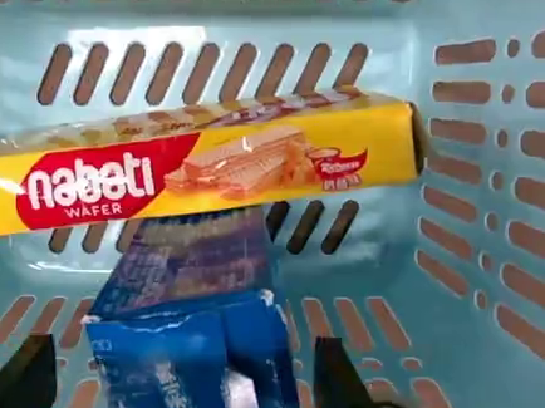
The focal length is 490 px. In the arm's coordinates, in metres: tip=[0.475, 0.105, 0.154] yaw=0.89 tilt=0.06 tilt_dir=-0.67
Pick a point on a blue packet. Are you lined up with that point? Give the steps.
Blue packet: pixel (199, 397)
Going straight down, the gripper lands at: (187, 348)
Error right in the image ≈ 0.005 m
Error up in the image ≈ -0.003 m
Image right, in the arm's axes = (cos(yaw), sin(yaw)) = (cos(0.89), sin(0.89)) = (0.629, 0.777)
Image up, in the arm's axes = (-sin(yaw), cos(yaw)) = (-0.777, 0.629)
Move = error right × image right + error up × image up = 0.005 × (0.629, 0.777) + (-0.003) × (-0.777, 0.629) = (0.005, 0.002) m
New position = tip + move = (0.475, 0.105) + (0.005, 0.002) = (0.480, 0.107) m
Length of the move = √(0.005² + 0.002²) = 0.005 m
Lined up (within 0.02 m)? 0.005 < 0.02, so yes
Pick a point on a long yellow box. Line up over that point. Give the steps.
Long yellow box: pixel (186, 170)
Going straight down, the gripper lands at: (187, 348)
Error right in the image ≈ -0.003 m
Error up in the image ≈ 0.049 m
Image right, in the arm's axes = (cos(yaw), sin(yaw)) = (cos(0.89), sin(0.89)) = (0.629, 0.777)
Image up, in the arm's axes = (-sin(yaw), cos(yaw)) = (-0.777, 0.629)
Move = error right × image right + error up × image up = -0.003 × (0.629, 0.777) + 0.049 × (-0.777, 0.629) = (-0.040, 0.028) m
New position = tip + move = (0.475, 0.105) + (-0.040, 0.028) = (0.435, 0.133) m
Length of the move = √((-0.040)² + 0.028²) = 0.049 m
Lined up before moving (within 0.02 m)? 0.049 ≥ 0.02, so no
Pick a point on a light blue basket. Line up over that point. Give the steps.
Light blue basket: pixel (512, 70)
Going straight down, the gripper lands at: (187, 348)
Error right in the image ≈ 0.134 m
Error up in the image ≈ 0.090 m
Image right, in the arm's axes = (cos(yaw), sin(yaw)) = (cos(0.89), sin(0.89)) = (0.629, 0.777)
Image up, in the arm's axes = (-sin(yaw), cos(yaw)) = (-0.777, 0.629)
Move = error right × image right + error up × image up = 0.134 × (0.629, 0.777) + 0.090 × (-0.777, 0.629) = (0.014, 0.161) m
New position = tip + move = (0.475, 0.105) + (0.014, 0.161) = (0.489, 0.266) m
Length of the move = √(0.014² + 0.161²) = 0.162 m
Lined up before moving (within 0.02 m)? 0.162 ≥ 0.02, so no
